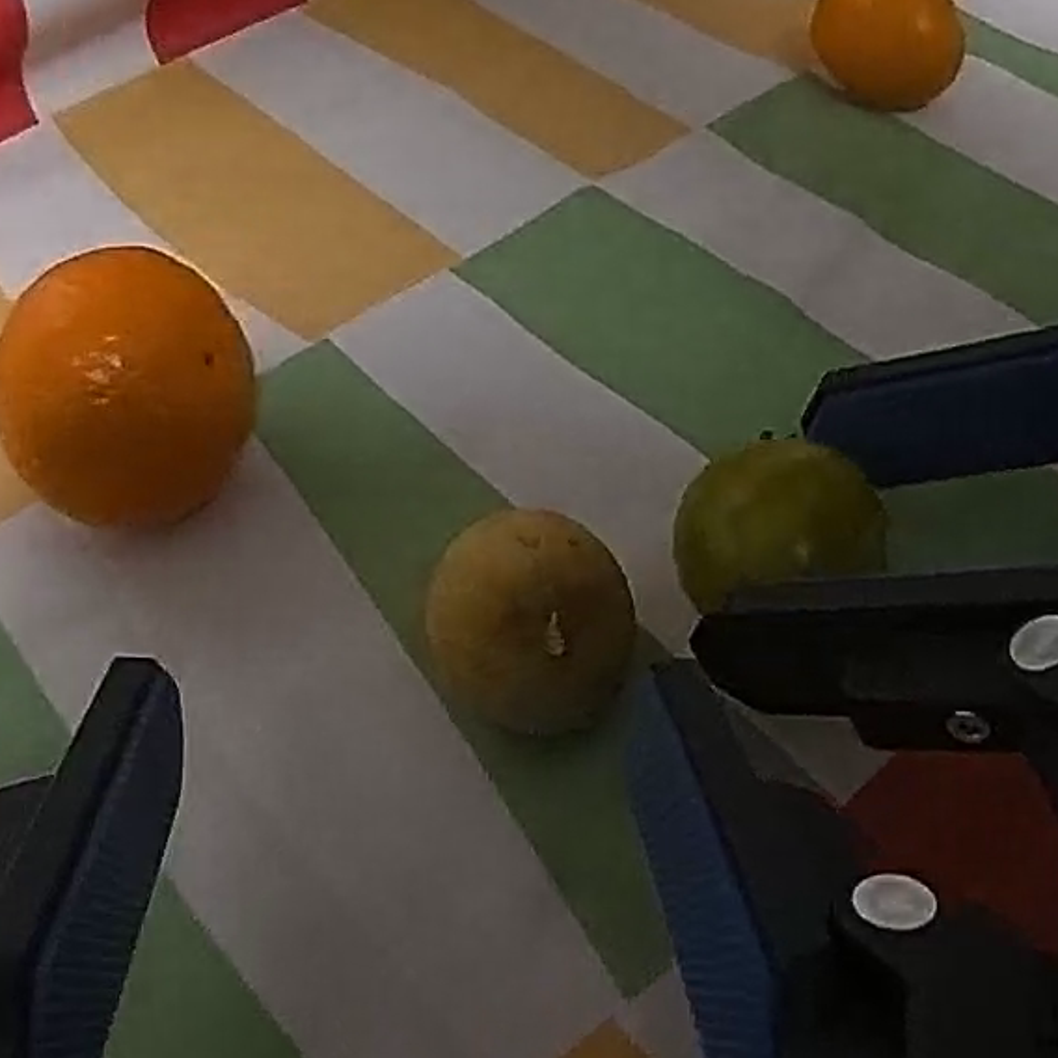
the yellowish fruit @ column 533, row 621 distance to camera: 0.13 m
the yellowish fruit @ column 533, row 621 aperture needed: 0.03 m
